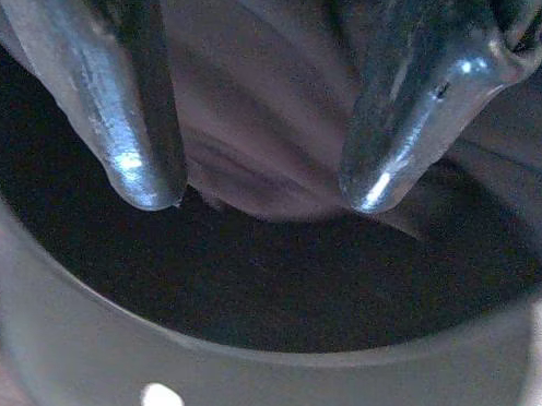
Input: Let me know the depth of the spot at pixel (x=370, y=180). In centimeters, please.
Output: About 8.9 cm from the camera.
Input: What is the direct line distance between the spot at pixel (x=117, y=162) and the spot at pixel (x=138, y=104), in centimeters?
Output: About 1.5 cm apart.
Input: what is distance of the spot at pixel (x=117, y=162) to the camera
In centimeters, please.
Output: 7.6 cm or so.
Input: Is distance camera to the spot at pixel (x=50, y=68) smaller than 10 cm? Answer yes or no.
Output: Yes
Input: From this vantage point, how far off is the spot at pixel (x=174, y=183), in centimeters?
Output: Its depth is about 9.1 cm.
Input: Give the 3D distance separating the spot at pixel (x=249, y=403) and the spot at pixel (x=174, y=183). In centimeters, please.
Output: 24.8 cm or so.
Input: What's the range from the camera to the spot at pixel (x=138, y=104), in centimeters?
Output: Roughly 6.6 cm.
